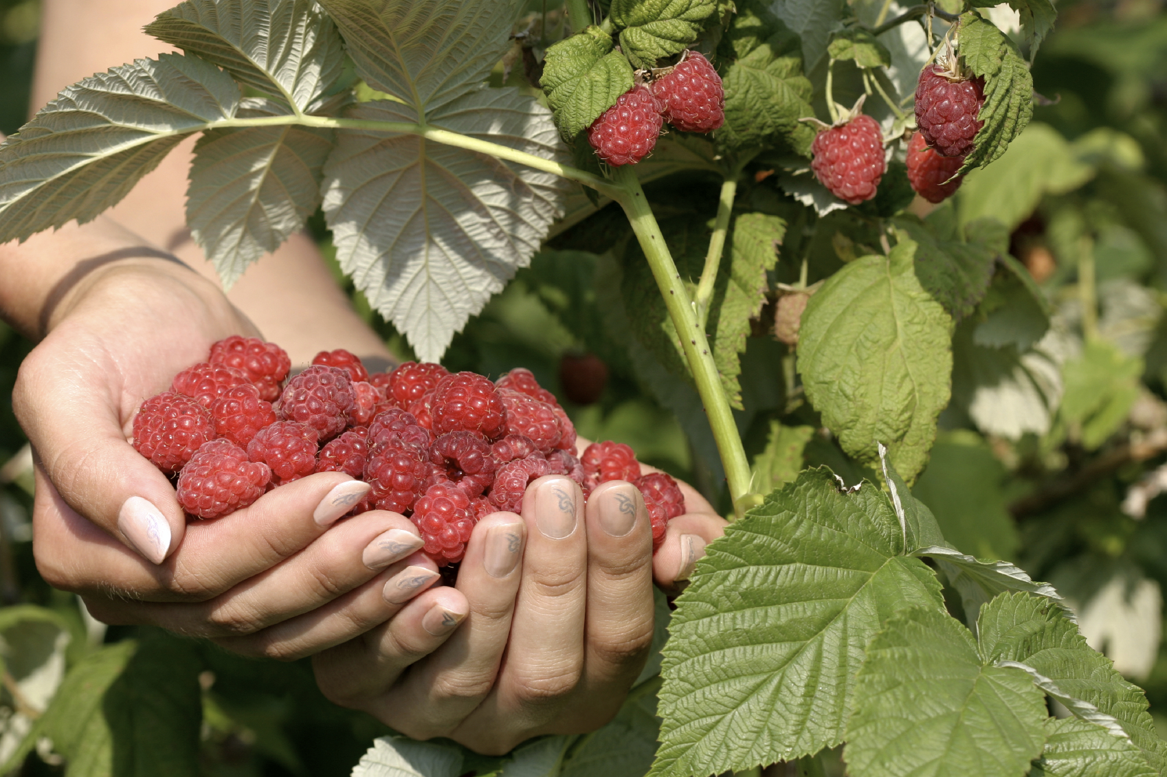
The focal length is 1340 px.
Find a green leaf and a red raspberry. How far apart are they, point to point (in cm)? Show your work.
Green leaf: pixel (781, 626), depth ≈ 31.5 cm
Red raspberry: pixel (220, 479), depth ≈ 34.5 cm
Difference across the image ≈ 14.3 cm
Depth difference = 34.5 - 31.5 = 3.0 cm
Straight-line distance = √(difference across the image² + depth difference²) = √(14.3² + 3.0²) = 14.6 cm
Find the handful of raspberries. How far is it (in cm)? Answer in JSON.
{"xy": [376, 439], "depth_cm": 35.9}
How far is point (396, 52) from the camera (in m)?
0.348
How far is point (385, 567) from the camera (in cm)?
33.0
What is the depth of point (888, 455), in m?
0.350
